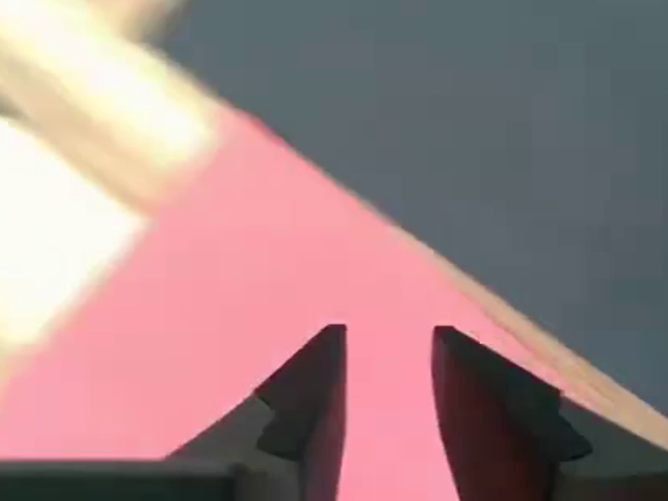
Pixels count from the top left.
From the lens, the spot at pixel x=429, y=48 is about 17.4 centimetres away.
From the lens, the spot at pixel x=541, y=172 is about 17.6 centimetres away.
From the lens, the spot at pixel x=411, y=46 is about 17.4 centimetres away.
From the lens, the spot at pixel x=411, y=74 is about 17.4 centimetres away.
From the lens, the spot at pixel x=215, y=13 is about 17.1 centimetres away.
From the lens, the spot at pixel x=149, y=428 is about 16.5 centimetres away.
